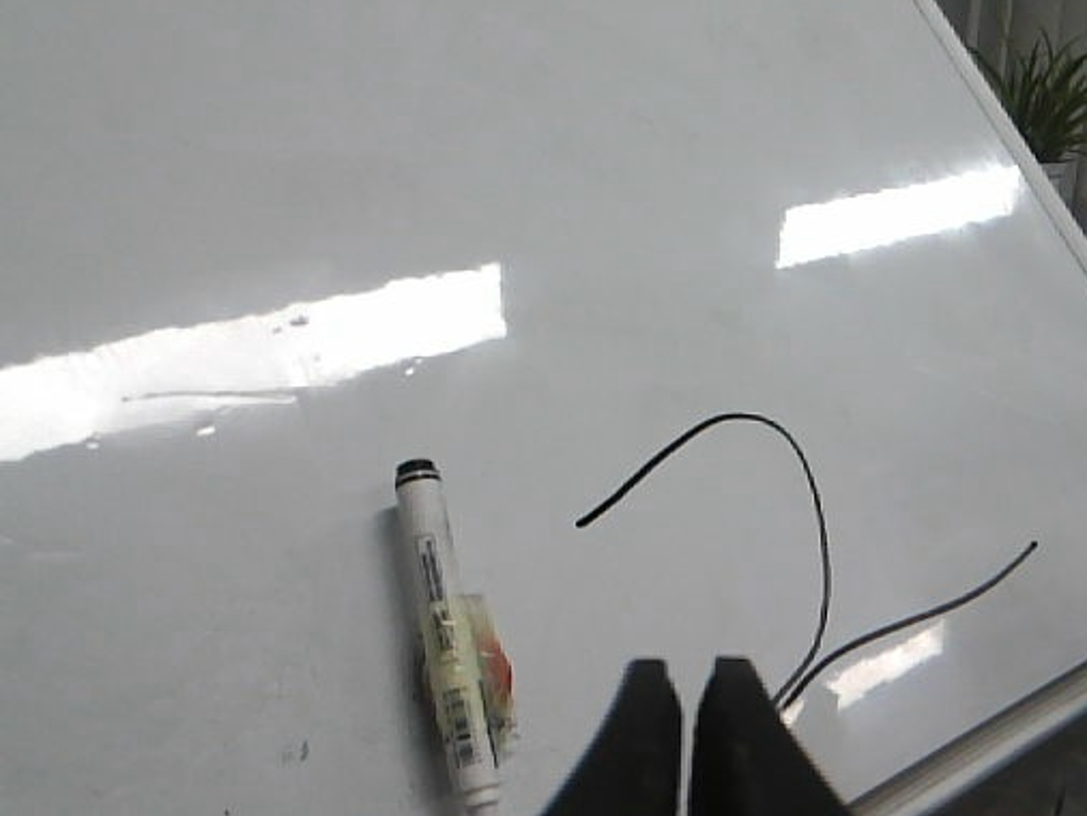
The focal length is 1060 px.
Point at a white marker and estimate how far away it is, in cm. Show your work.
Pixel: (452, 647)
Opposite edges: (426, 671), (478, 661)
Span in pixels = sqrt((478 - 426)^2 + (671 - 661)^2) = 53 px
Physical span ≈ 1.7 cm
Depth = focal length * physical span / span in pixels = 1060 * 1.7 / 53 = 34.0 cm
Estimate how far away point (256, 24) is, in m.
0.428
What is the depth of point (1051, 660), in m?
0.499
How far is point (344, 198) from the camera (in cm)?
41.4
